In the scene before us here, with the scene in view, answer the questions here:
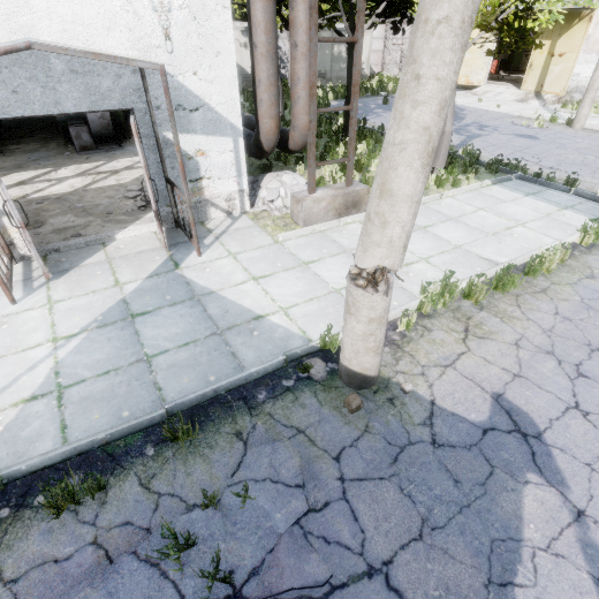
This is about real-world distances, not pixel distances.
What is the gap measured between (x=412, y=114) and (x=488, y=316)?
3727mm

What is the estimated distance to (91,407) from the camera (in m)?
4.24

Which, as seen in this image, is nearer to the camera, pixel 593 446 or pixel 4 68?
pixel 593 446

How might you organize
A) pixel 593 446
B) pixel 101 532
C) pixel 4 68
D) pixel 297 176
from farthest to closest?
pixel 297 176 > pixel 4 68 > pixel 593 446 > pixel 101 532

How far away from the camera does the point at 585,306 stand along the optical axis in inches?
222

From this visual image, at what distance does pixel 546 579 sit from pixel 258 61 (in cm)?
916

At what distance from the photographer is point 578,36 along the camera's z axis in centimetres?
2007

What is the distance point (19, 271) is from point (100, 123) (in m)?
7.58

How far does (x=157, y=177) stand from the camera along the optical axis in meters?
7.44

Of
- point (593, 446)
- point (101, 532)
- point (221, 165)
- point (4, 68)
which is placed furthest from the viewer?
point (221, 165)

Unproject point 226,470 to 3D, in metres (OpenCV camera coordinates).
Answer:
(-0.71, 1.68, 3.59)

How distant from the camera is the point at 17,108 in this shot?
5.94 meters

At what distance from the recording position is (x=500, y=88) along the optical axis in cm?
2439

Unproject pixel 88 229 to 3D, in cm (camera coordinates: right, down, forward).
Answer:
(-433, -142, 778)

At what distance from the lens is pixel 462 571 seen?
285 cm

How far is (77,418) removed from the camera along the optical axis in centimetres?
411

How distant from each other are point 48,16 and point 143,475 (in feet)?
21.4

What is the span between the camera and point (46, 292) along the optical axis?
20.1ft

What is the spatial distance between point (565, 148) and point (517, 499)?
1483cm

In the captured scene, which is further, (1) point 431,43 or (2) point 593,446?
(2) point 593,446

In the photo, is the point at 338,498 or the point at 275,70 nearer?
the point at 338,498

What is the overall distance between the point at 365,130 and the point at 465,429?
521 inches

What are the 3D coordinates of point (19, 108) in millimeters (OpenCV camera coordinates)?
(-4331, -2939, 5946)
